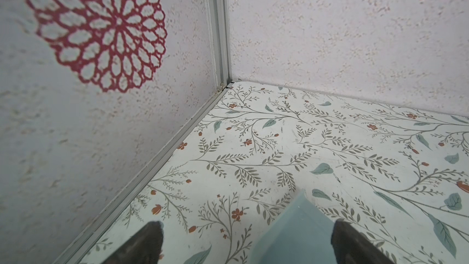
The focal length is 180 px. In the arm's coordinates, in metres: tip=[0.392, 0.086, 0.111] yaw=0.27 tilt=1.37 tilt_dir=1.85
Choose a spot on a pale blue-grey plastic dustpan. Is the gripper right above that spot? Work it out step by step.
Pale blue-grey plastic dustpan: pixel (292, 263)
Spot straight below the gripper: below the image
Error right in the image ≈ 0.042 m
Error up in the image ≈ 0.021 m
Image right, in the arm's axes = (cos(yaw), sin(yaw)) = (cos(0.27), sin(0.27)) = (0.964, 0.267)
Image up, in the arm's axes = (-sin(yaw), cos(yaw)) = (-0.267, 0.964)
Move = error right * image right + error up * image up = 0.042 * (0.964, 0.267) + 0.021 * (-0.267, 0.964) = (0.035, 0.031) m
Goal = tip + move = (0.392, 0.086) + (0.035, 0.031) = (0.427, 0.117) m
Length of the move = sqrt(0.035^2 + 0.031^2) = 0.047 m
Lined up (within 0.02 m)? 0.047 >= 0.02, so no
